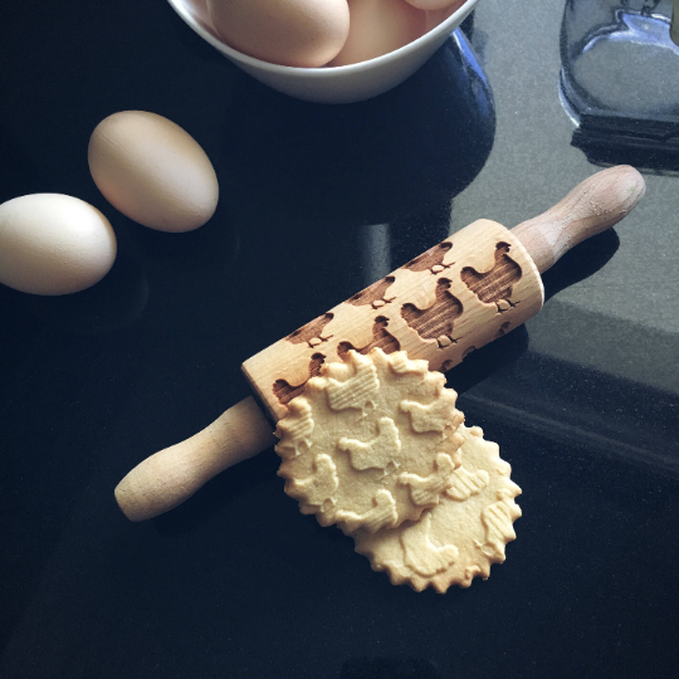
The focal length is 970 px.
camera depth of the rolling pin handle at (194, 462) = 366 mm
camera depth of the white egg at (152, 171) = 369 mm
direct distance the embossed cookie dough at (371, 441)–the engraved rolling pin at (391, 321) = 45 mm
